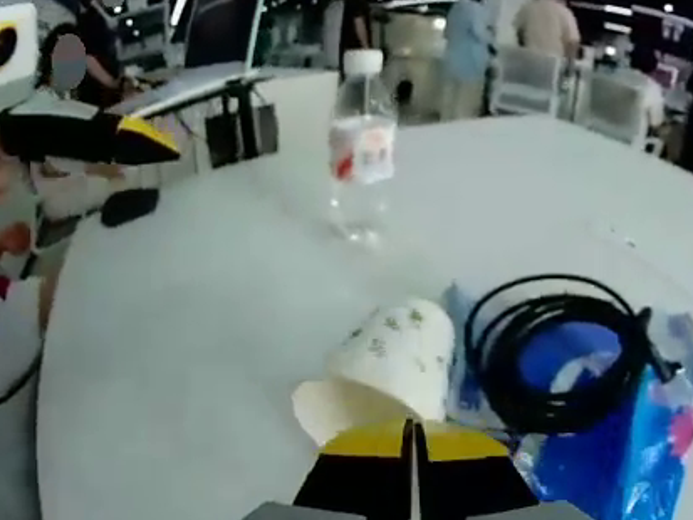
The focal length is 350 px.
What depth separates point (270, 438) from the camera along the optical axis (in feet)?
0.594

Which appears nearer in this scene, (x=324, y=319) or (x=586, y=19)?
(x=324, y=319)

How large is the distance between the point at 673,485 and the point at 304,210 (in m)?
0.413

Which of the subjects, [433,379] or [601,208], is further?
[601,208]

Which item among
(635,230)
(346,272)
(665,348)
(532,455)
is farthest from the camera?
(635,230)

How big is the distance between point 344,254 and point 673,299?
32.2 cm

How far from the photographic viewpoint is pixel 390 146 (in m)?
0.296

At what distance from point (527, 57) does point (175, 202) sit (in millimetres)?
2479

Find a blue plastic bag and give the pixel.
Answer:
[626,448]

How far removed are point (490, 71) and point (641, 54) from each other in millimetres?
1250

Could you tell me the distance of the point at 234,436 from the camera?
0.182m

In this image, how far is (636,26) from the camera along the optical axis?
1.619m

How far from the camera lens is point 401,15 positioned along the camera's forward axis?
4.139 m

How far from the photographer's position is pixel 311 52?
4.716m

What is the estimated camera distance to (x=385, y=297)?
0.894 feet

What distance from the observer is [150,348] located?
24.2 cm

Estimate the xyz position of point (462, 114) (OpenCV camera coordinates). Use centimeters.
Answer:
(93.3, -123.6, 270.7)

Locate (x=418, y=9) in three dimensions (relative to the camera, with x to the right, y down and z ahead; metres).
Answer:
(0.847, -3.593, 4.092)
